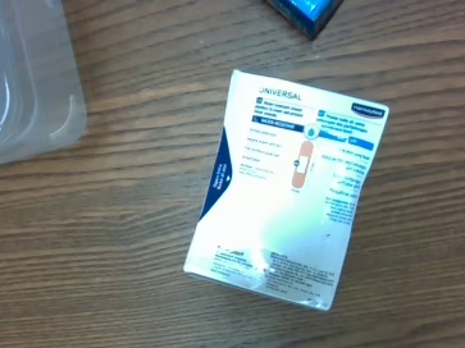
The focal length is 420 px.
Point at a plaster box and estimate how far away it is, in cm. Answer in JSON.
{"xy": [288, 192], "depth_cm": 20.9}
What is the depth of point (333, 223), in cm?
20.6
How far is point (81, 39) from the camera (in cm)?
25.4
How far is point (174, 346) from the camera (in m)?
0.270
